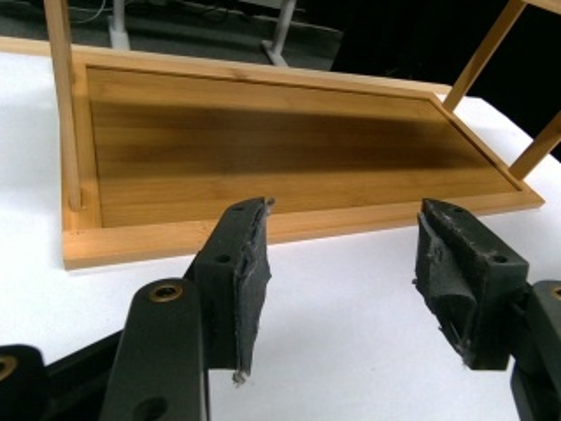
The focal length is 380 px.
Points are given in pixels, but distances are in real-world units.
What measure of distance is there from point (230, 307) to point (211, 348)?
0.010 metres

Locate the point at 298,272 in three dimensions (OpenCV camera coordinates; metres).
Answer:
(0.013, 0.042, 0.258)

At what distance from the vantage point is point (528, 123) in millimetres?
1042

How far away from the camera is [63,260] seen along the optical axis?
21.3cm

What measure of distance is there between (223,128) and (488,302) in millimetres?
296

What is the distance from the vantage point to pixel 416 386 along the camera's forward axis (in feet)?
0.729

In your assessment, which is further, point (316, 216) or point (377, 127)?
point (377, 127)

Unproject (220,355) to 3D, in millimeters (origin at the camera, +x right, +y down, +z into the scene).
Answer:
(-12, 30, 80)

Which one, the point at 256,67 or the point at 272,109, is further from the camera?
the point at 256,67

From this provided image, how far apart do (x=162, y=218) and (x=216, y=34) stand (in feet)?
6.680

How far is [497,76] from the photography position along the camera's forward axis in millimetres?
1105

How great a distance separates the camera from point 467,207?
356 mm

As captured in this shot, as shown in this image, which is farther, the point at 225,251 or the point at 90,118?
the point at 90,118

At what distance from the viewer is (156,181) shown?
274 mm

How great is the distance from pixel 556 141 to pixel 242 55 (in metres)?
1.787

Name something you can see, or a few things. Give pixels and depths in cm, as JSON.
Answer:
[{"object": "bare bottom shelf", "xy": [291, 149], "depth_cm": 34.6}]

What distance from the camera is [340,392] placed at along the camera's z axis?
20.8 cm

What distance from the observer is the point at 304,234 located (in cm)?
27.5
